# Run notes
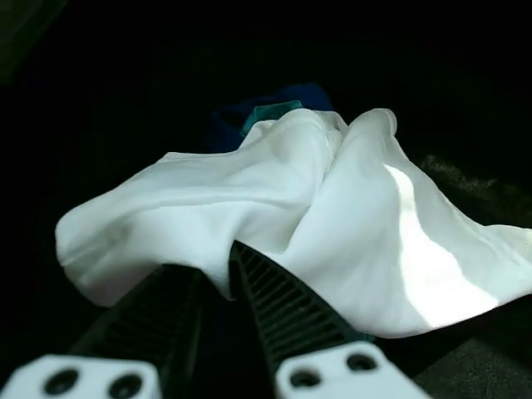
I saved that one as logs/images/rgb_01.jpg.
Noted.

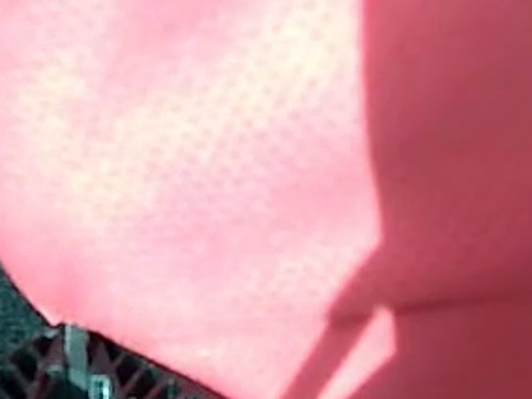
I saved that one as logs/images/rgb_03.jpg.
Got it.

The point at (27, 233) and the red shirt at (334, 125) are 4.3 centimeters apart.
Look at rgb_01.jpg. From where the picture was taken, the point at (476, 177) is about 33.4 centimeters away.
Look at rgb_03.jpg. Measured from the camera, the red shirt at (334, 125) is 10.3 centimeters away.
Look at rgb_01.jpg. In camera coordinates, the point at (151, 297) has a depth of 10.3 centimeters.
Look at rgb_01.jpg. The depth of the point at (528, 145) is 32.4 centimeters.
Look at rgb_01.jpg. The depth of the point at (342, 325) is 9.2 centimeters.
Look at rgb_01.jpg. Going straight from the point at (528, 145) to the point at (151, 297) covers 34.9 centimeters.
